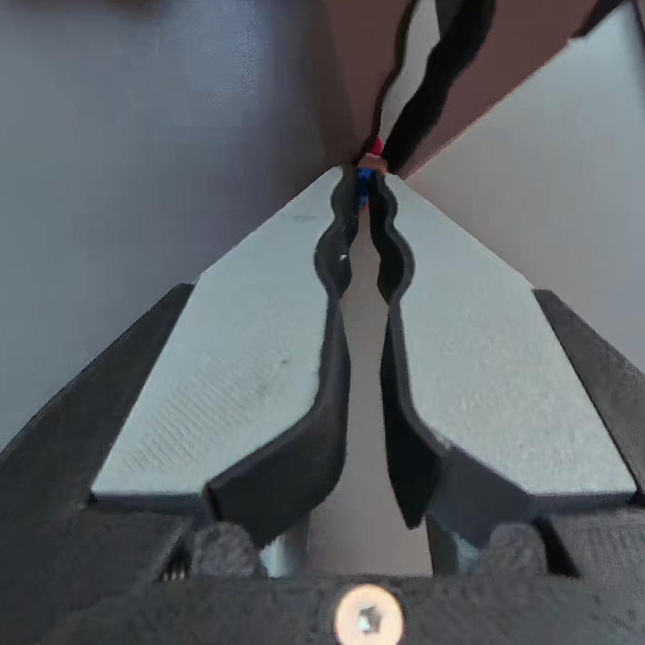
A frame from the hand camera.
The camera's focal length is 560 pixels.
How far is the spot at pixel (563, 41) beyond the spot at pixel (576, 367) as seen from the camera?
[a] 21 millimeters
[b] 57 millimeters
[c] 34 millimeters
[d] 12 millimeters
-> [c] 34 millimeters
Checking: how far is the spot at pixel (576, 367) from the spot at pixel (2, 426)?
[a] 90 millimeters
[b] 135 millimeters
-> [b] 135 millimeters
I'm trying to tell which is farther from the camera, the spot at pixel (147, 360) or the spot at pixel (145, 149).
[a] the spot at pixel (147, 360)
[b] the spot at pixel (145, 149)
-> [b] the spot at pixel (145, 149)
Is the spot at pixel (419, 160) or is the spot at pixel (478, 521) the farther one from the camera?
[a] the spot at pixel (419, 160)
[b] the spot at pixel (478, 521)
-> [a] the spot at pixel (419, 160)
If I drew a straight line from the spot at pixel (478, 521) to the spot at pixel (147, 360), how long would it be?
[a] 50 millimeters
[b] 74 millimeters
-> [a] 50 millimeters
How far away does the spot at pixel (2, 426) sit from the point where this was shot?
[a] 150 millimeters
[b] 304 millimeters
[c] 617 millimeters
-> [a] 150 millimeters
